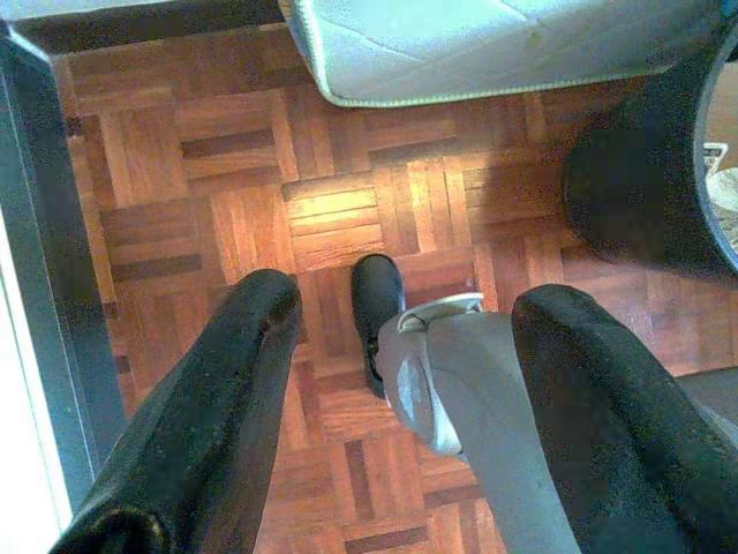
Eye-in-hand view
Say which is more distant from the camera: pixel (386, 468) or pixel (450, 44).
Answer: pixel (386, 468)
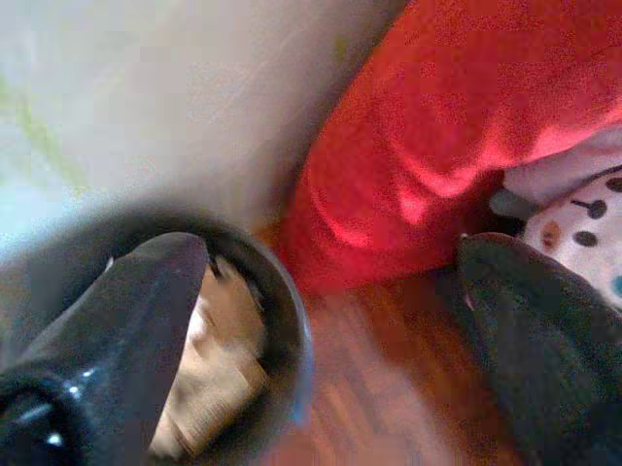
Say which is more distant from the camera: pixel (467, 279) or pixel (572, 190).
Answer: pixel (572, 190)
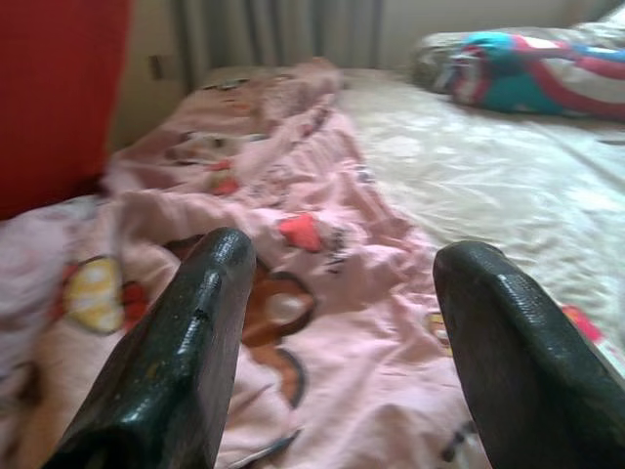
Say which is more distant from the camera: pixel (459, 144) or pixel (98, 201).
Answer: pixel (459, 144)
